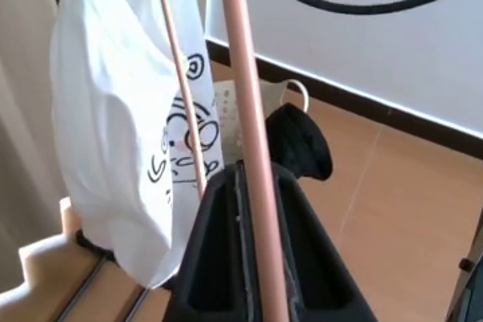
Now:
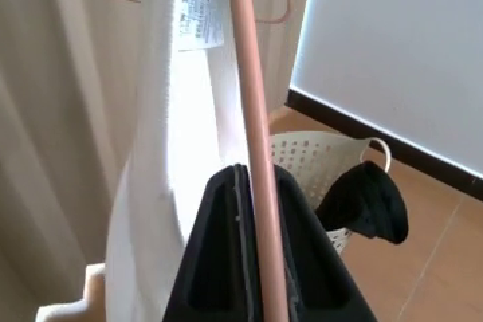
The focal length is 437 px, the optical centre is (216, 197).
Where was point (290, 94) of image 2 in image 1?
[207, 45]
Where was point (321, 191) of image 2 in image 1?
hidden
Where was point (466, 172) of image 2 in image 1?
[382, 104]
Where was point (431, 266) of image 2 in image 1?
[358, 197]
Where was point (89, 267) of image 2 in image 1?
[22, 249]
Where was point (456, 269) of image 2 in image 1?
[381, 196]
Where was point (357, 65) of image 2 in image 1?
[267, 7]
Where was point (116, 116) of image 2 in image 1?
[18, 87]
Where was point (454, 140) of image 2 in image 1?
[367, 73]
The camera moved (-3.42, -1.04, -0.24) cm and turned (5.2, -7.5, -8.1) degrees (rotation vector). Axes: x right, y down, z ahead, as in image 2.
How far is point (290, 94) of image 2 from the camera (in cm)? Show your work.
In image 1: (207, 45)
Lens distortion: small
Corrected for the turn = (207, 45) rotated by (-5.2, 7.5, 8.1) degrees = (282, 91)
Shift in x = 282 - 290 = -8 px, too small to triangulate
Depth: about 173.7 cm
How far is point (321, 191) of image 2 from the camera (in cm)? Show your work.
In image 1: hidden, so can't triangulate
Depth: about 137.8 cm
